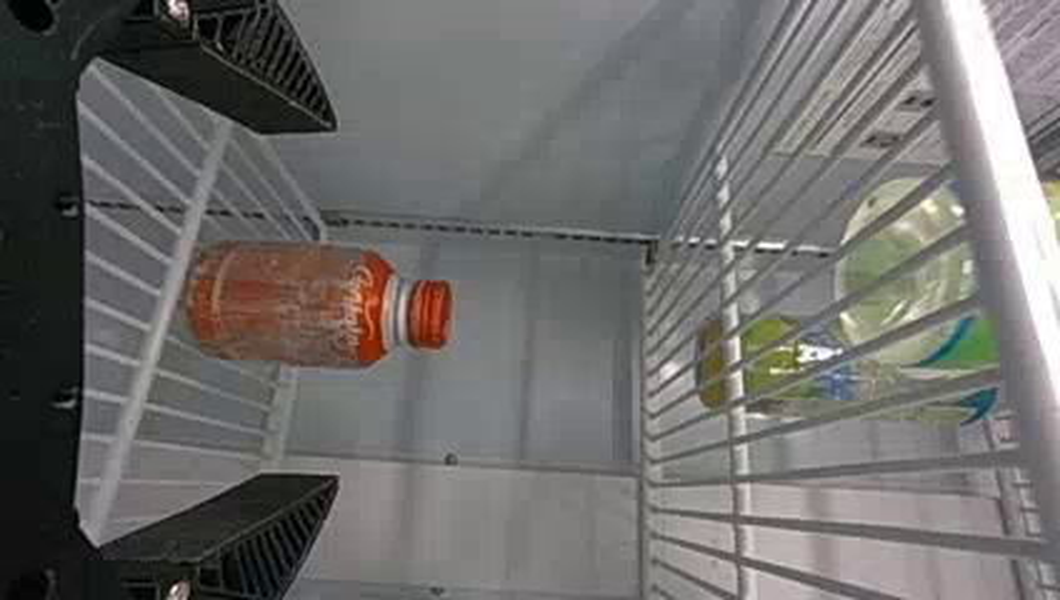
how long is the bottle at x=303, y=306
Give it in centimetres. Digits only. 12.9
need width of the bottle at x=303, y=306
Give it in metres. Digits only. 0.062
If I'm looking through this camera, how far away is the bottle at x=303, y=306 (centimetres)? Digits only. 26.5
